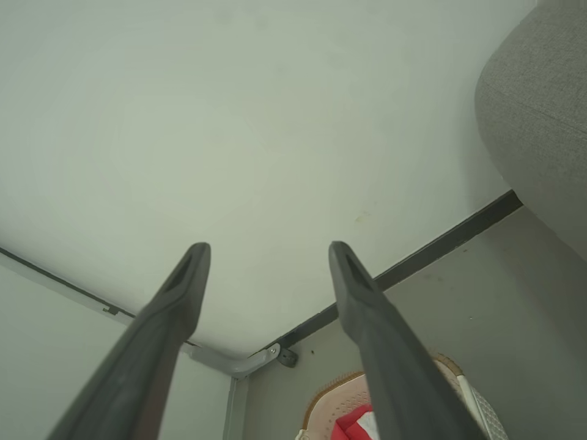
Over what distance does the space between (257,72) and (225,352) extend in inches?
32.71

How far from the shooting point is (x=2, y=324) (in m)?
0.601

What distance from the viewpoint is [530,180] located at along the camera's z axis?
0.348 m

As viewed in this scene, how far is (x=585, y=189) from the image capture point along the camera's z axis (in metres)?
0.249

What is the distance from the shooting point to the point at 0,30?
1.429ft

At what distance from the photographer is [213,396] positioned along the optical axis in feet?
2.726

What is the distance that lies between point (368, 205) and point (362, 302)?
21.52 inches

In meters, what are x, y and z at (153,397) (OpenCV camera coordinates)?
(-0.030, 0.038, 0.060)

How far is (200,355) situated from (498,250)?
818 mm

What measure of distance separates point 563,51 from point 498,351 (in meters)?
0.435

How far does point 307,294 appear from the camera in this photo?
773 mm

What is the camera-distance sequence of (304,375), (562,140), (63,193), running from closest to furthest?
(562,140) → (63,193) → (304,375)

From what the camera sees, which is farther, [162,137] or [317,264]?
[317,264]

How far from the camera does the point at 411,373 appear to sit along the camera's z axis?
0.202ft

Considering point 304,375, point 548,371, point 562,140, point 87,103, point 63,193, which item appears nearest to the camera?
point 562,140

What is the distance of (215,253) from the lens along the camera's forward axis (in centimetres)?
69.6

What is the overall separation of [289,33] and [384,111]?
0.615 feet

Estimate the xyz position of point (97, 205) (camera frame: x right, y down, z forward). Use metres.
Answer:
(-0.418, -0.033, 0.623)

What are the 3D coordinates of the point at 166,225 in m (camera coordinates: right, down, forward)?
(-0.281, 0.011, 0.650)

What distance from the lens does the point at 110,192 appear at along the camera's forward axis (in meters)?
0.604

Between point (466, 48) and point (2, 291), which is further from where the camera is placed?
point (2, 291)

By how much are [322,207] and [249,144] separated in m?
0.190

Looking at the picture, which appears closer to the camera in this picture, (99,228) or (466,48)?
(466,48)
